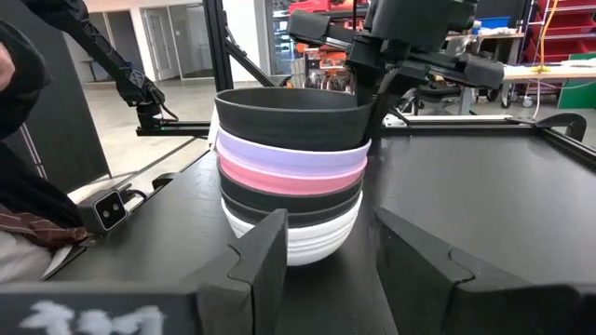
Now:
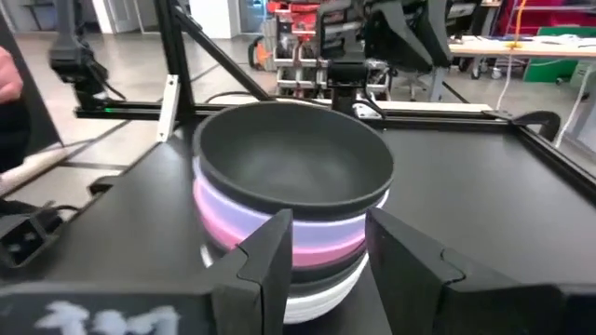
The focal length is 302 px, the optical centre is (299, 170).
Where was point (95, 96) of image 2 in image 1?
[153, 116]
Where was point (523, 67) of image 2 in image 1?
[557, 94]
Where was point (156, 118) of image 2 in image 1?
[206, 133]
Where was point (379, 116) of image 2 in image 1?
[405, 125]
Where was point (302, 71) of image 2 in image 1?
hidden
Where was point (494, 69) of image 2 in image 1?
[525, 97]
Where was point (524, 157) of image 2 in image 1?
[552, 155]
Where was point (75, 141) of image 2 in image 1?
[121, 173]
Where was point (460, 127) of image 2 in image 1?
[484, 132]
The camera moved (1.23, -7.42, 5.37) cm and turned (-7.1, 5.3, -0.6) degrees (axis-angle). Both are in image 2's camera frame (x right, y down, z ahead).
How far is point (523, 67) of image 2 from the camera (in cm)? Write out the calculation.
Same point in image 1: (557, 94)
Lens distortion: small
Without the rotation = (557, 94) rotated by (7.1, -5.3, 0.6) degrees = (521, 62)
Disparity in y = 62 - 67 = -5 px, too small to triangulate
Depth ≈ 361.8 cm
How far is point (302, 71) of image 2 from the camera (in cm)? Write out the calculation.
Same point in image 1: hidden, so can't triangulate
Depth ≈ 226.4 cm
